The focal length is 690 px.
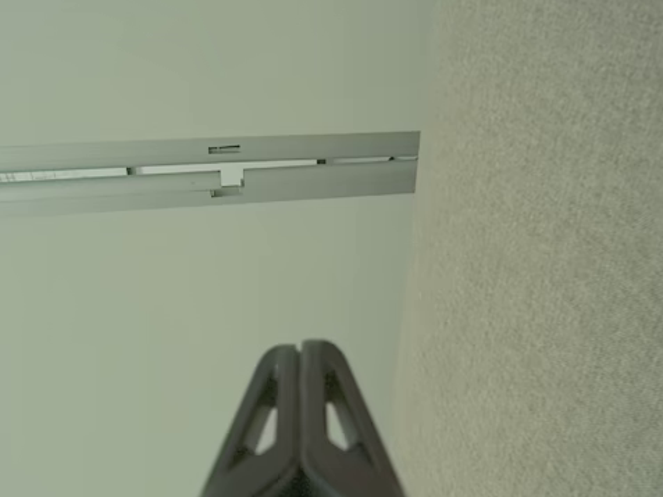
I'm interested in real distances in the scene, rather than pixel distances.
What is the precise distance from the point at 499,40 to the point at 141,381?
0.691 m

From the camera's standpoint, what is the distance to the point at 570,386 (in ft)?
0.798

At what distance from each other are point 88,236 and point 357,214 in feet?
1.031

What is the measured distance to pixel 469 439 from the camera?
1.103 ft

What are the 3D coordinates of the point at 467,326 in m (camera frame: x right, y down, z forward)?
(0.065, 0.039, 0.339)

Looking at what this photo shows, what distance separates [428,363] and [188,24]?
45.7 centimetres

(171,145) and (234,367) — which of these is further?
(234,367)

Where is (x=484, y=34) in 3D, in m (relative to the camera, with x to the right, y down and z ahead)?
(0.067, -0.096, 0.323)

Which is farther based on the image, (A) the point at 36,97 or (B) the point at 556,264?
(A) the point at 36,97

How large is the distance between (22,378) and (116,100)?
371mm

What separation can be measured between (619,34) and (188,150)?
58.5 centimetres

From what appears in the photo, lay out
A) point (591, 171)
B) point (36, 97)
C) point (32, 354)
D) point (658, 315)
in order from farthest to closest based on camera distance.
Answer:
1. point (32, 354)
2. point (36, 97)
3. point (591, 171)
4. point (658, 315)

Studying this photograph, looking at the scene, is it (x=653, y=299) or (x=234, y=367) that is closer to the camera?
(x=653, y=299)

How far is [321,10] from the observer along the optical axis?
719mm

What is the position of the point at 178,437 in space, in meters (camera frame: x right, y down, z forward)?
(-0.212, 0.261, 0.912)

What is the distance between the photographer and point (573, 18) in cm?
24.2

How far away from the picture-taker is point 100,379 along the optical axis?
33.17 inches

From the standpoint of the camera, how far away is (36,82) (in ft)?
2.227

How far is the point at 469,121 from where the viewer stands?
33.8 cm

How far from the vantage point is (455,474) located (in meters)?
0.358

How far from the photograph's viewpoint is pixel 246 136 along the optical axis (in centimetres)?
75.8

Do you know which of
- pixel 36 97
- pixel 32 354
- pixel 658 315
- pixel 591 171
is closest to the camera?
pixel 658 315

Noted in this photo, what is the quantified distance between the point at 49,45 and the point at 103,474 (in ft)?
1.874
